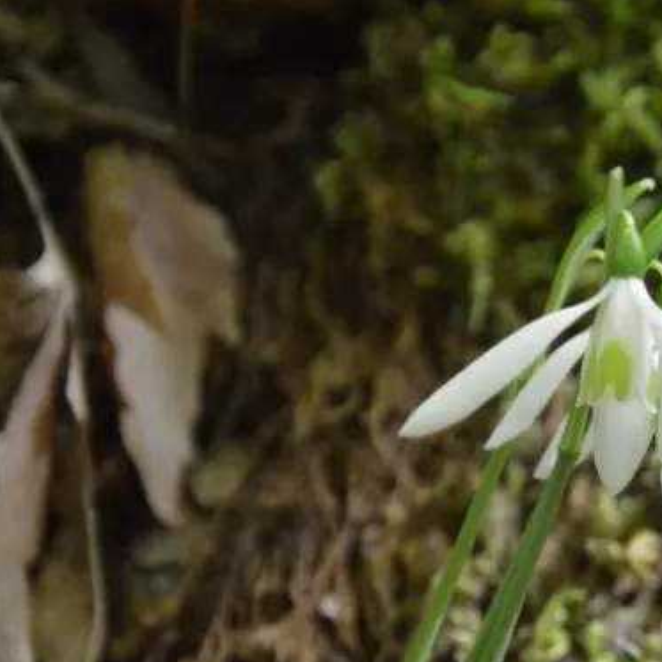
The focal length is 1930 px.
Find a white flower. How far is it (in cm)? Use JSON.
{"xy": [639, 398], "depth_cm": 19.5}
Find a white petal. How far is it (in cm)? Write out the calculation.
Location: (492, 371)
Opposite edges: (401, 435), (602, 291)
Size in the image = √((602 - 401)² + (435 - 291)²) = 247 px
Real size ≈ 2.5 cm
Depth = focal length · real size / size in the image = 1930 · 2.5 / 247 = 19.5 cm
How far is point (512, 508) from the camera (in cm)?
27.1
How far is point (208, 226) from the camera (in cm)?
29.8
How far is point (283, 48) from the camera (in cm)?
32.2
